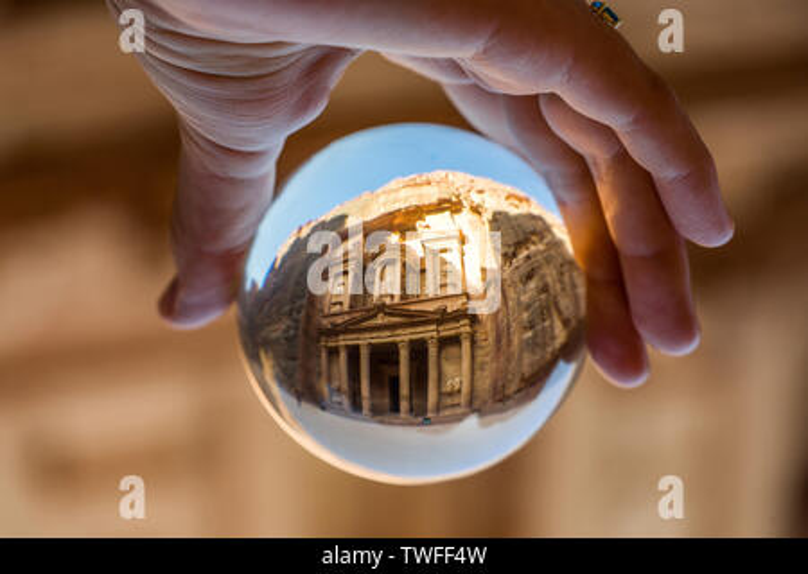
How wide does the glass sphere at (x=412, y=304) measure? Approx. 8.0 centimetres.
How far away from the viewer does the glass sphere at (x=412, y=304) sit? Approx. 24.2 centimetres.
